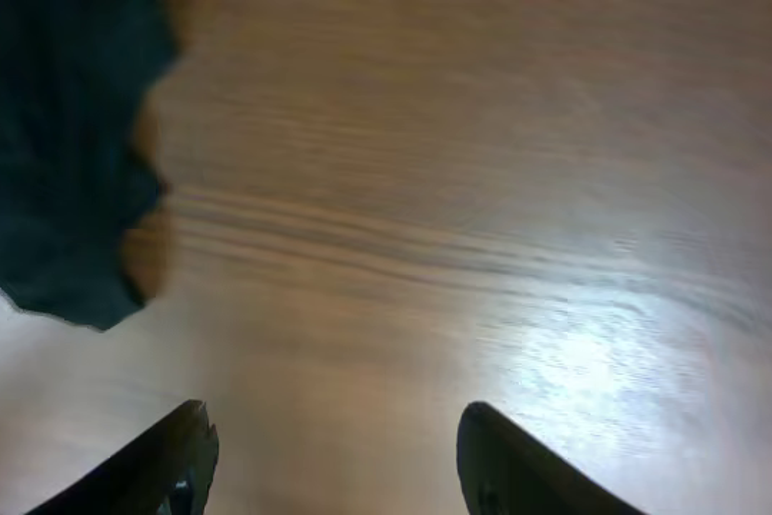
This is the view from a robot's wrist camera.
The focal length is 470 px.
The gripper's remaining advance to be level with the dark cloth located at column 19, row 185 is sixteen centimetres.
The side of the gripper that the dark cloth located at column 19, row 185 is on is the left.
